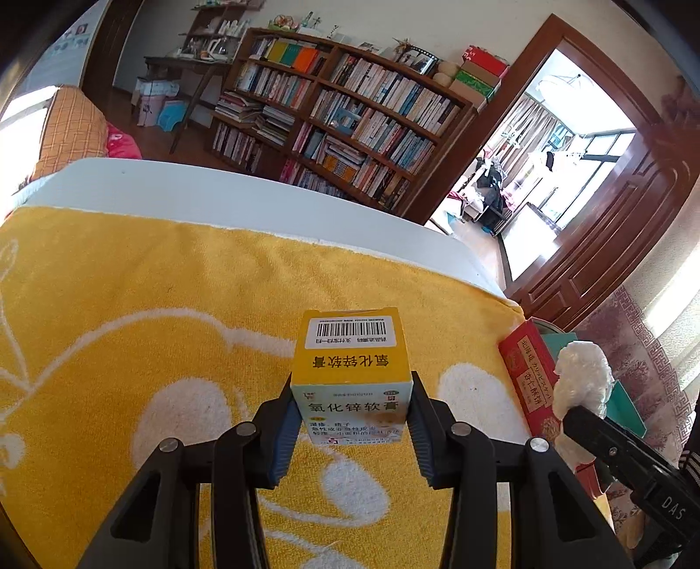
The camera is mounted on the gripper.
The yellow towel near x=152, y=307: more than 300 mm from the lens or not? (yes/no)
no
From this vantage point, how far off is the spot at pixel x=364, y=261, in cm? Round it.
about 30 cm
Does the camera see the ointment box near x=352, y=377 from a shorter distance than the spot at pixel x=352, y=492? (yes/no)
yes
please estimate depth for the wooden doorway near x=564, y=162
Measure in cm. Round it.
about 204 cm
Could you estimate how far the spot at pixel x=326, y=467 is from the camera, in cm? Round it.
about 13 cm
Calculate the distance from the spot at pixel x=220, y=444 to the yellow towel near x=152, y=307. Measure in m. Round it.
about 0.13 m
